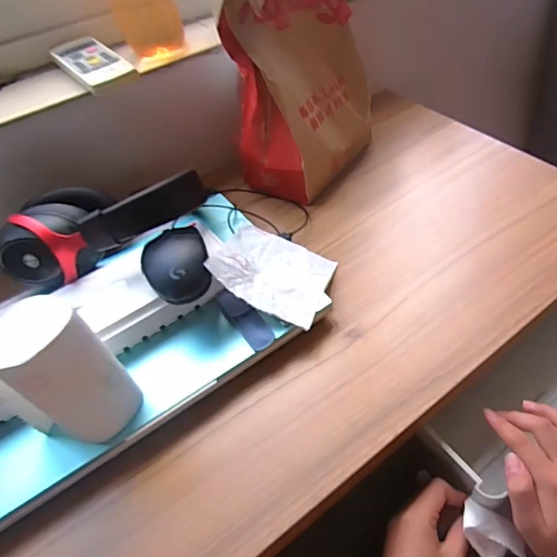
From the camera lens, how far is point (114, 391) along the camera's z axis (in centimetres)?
40.8

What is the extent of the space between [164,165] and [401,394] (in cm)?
46.1

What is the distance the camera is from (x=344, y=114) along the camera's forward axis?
63.1 centimetres

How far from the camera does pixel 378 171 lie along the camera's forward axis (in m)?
0.66

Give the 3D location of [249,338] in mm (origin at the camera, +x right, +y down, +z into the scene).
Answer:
(-25, 58, 464)

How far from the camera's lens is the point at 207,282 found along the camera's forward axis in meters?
0.46

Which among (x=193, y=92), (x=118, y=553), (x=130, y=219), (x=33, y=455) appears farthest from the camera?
(x=193, y=92)

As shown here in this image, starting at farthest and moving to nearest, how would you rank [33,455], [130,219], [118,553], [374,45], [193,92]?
[374,45] → [193,92] → [130,219] → [33,455] → [118,553]

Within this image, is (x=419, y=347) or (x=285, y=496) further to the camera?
(x=419, y=347)

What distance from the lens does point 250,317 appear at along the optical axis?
1.565 ft

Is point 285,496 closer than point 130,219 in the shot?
Yes

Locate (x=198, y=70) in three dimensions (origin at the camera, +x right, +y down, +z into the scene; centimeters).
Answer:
(-9.7, -26.6, 62.7)

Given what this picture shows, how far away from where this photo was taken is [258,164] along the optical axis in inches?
24.12

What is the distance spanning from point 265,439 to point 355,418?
82 mm

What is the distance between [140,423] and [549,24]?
109.1 cm

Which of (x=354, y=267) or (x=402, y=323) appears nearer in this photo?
(x=402, y=323)

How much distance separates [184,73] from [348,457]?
0.51 m

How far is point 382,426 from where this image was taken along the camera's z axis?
0.40 metres

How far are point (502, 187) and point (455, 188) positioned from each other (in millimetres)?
60

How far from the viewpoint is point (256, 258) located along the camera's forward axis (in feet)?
1.69

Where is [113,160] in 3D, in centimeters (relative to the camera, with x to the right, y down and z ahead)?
(-20.8, -15.4, 65.6)

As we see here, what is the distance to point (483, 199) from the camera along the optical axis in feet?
1.85

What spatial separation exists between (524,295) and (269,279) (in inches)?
10.51
